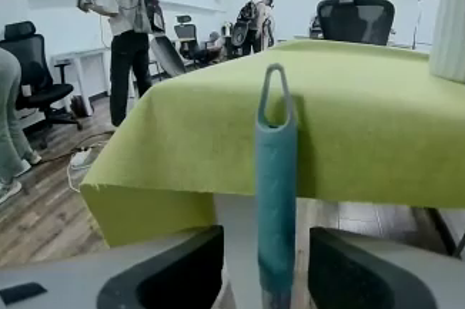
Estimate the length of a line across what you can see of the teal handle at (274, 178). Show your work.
Physical span ≈ 1.9 cm
Endpoints: (256, 178), (295, 178)
Apparent span = 295 - 256 = 39 px
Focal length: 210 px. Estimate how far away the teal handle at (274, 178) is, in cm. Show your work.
Depth = focal length · physical span / apparent span = 210 · 1.9 / 39 = 10.2 cm
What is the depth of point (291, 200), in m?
0.098
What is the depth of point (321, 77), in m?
0.134
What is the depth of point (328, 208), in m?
1.002
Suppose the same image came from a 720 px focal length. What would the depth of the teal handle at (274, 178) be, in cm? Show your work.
Depth = focal length · physical span / apparent span = 720 · 1.9 / 39 = 35.1 cm
